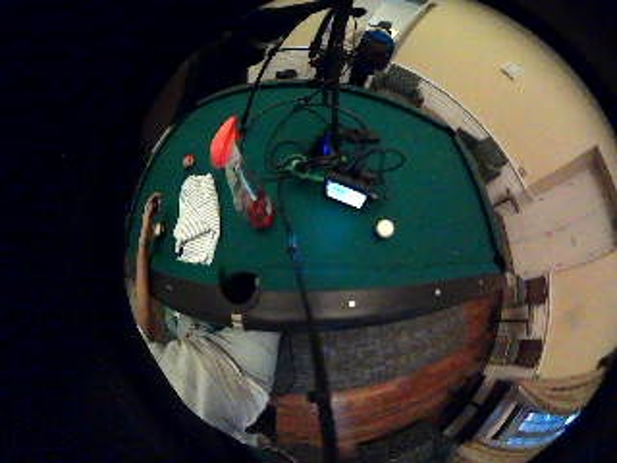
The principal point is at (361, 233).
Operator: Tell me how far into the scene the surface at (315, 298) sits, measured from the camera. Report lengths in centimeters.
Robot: 32.8 centimeters.
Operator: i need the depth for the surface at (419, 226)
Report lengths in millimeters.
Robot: 503 millimeters.
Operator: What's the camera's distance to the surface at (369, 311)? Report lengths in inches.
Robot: 13.5 inches.
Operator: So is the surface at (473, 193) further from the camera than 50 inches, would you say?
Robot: No.
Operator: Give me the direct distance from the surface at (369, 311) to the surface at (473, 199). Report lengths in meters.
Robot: 0.708 meters.
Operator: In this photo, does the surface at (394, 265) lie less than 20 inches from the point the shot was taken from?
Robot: Yes.
